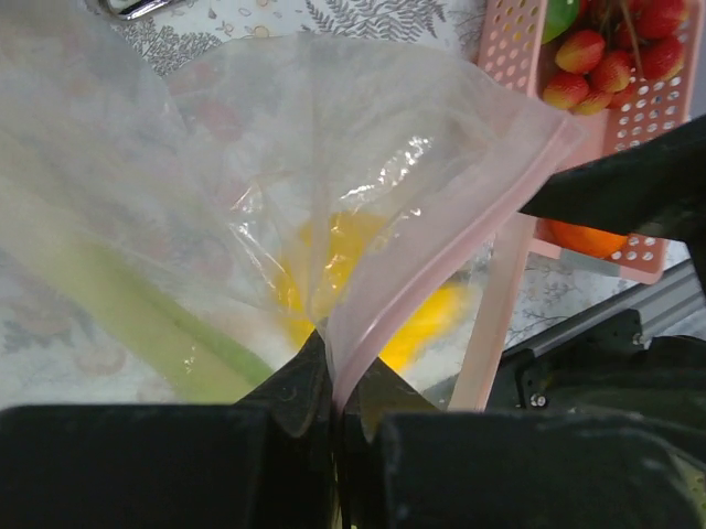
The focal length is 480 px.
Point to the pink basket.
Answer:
(592,136)

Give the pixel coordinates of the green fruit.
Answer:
(560, 14)

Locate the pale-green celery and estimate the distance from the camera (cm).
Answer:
(125, 310), 31.7 cm

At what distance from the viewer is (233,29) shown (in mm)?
347

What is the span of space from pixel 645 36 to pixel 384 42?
0.774 feet

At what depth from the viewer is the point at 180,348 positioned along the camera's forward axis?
0.326 metres

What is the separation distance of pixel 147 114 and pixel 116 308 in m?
0.132

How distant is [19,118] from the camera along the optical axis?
0.944ft

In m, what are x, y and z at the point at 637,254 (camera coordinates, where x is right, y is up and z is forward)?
(0.293, 0.011, 0.491)

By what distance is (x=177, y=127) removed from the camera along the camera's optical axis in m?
0.324

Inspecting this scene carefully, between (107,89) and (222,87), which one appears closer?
(107,89)

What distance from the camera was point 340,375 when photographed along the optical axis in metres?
0.097

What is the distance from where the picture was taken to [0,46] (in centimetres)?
28.3

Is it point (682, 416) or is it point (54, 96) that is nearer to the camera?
point (682, 416)

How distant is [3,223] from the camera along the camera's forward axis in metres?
0.288

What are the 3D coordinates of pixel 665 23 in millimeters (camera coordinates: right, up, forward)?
(264, 203, 402)

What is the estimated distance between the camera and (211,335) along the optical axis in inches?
12.97

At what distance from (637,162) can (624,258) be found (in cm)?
39.0

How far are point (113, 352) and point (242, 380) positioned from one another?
8.9 centimetres

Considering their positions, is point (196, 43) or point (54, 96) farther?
point (196, 43)
